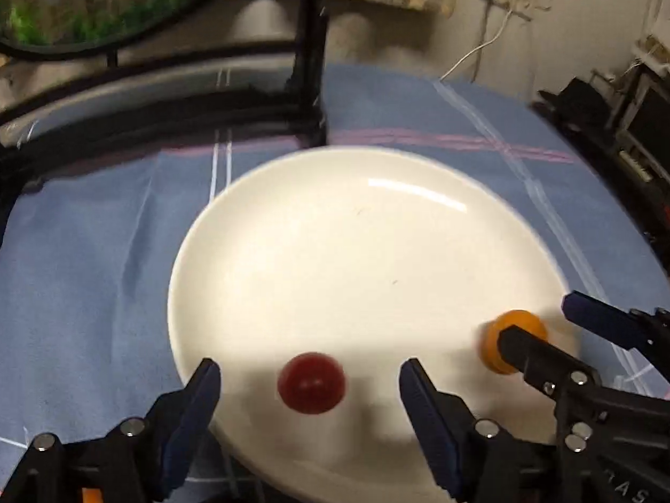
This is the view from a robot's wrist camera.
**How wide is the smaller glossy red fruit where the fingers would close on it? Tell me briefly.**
Just about 0.031 metres.

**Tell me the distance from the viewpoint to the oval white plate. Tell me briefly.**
I'd estimate 0.220 metres.

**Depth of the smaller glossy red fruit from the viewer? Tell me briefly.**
Estimated at 0.138 metres.

